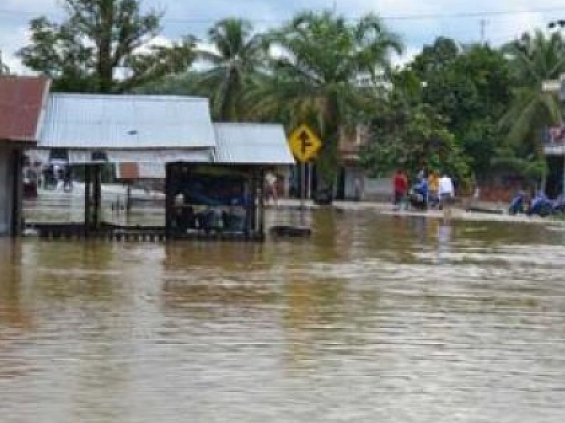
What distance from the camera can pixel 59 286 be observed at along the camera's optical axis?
17555 mm

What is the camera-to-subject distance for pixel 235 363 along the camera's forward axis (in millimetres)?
11010

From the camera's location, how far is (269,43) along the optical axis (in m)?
61.6

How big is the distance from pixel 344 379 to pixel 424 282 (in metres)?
9.26

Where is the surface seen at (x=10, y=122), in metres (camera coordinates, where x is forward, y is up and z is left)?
(27.66, 1.79, 5.47)

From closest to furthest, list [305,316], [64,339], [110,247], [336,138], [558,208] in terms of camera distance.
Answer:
[64,339] → [305,316] → [110,247] → [558,208] → [336,138]

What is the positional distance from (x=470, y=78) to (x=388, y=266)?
46.1m

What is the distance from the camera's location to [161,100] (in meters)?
30.2

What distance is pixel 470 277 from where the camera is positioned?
20.5 metres

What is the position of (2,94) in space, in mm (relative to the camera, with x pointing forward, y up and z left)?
(28925, 2473, 5889)

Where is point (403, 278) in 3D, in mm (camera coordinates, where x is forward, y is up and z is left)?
(19899, -981, -1767)

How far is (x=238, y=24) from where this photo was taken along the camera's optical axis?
6493 centimetres

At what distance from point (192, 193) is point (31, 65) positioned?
1575 cm

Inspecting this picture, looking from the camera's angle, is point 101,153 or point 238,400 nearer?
point 238,400

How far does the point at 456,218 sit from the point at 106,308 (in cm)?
3088

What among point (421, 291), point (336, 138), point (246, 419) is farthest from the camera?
point (336, 138)

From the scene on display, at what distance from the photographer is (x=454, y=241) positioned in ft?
101

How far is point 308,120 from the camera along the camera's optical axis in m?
58.4

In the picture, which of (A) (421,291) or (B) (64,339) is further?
(A) (421,291)

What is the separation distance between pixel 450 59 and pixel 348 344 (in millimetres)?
60577

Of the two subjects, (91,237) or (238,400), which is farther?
(91,237)

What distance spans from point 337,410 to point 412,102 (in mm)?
53535

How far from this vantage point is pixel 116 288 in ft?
56.9
